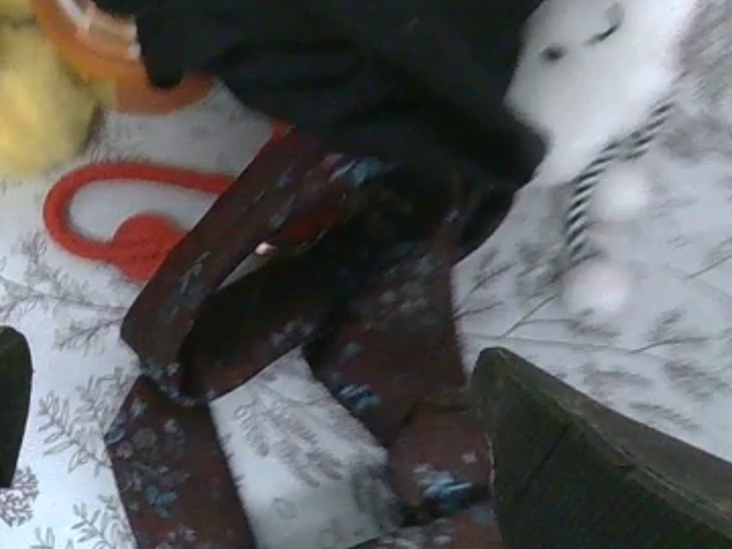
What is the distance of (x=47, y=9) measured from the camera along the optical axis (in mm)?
211

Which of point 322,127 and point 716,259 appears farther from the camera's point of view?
point 716,259

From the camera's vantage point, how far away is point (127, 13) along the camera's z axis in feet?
0.645

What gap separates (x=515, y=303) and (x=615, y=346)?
38 millimetres

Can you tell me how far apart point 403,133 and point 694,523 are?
0.138 m

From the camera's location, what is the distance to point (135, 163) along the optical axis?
251 mm

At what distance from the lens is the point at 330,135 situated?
203mm

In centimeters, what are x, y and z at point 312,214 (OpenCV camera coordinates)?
(-1.5, -1.7, 22.1)

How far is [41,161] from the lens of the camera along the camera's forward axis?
22.9 centimetres

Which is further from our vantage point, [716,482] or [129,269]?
[129,269]

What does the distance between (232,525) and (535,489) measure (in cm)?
13.9

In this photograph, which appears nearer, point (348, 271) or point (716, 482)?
point (716, 482)

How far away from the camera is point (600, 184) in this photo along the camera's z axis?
276mm

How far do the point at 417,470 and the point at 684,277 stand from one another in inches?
5.16

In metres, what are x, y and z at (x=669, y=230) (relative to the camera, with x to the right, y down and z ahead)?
(0.110, -0.016, 0.306)

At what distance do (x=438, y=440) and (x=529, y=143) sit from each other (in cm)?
8.9

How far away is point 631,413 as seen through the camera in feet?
0.933

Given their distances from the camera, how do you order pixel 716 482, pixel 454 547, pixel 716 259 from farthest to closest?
pixel 716 259
pixel 454 547
pixel 716 482

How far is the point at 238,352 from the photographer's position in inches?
8.99

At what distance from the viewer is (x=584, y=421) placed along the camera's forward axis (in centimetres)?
11.1

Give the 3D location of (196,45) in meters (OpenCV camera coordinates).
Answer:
(-0.042, -0.057, 0.193)

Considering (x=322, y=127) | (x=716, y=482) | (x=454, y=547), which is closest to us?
(x=716, y=482)

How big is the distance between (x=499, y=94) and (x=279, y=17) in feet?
0.194
